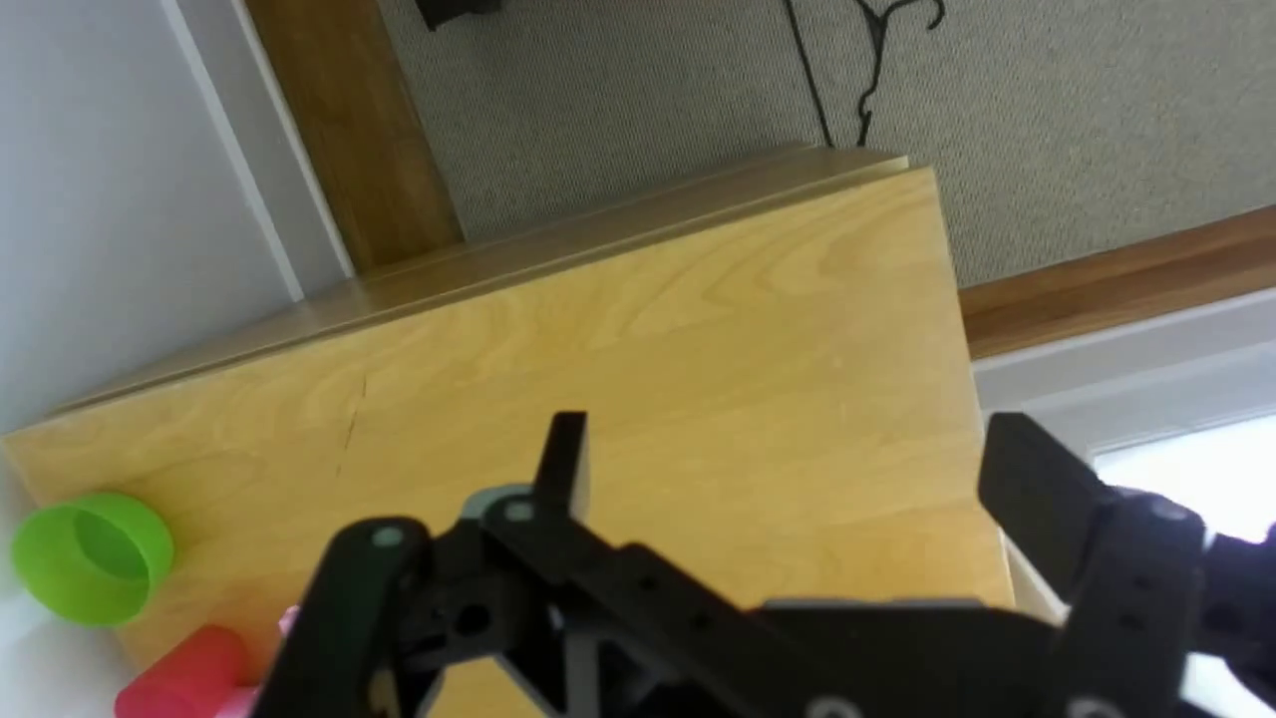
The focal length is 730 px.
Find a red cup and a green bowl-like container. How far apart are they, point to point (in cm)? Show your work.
Red cup: pixel (183, 689), depth: about 60.9 cm
Green bowl-like container: pixel (91, 549), depth: about 66.2 cm
Gap across the image: about 15.6 cm
Depth gap = 66.2 - 60.9 = 5.3 cm
Straight-line distance = sqrt(gap across the image^2 + depth gap^2) = sqrt(15.6^2 + 5.3^2) = 16.5 cm
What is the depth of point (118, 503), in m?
0.623
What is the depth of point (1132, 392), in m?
1.208
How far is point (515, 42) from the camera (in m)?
1.224
